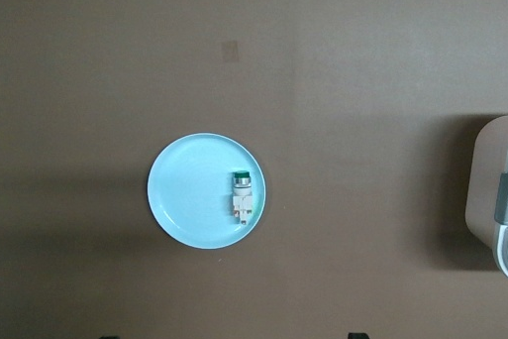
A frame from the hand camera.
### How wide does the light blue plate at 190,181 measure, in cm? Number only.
18.4

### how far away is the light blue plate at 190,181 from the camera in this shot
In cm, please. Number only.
60.9

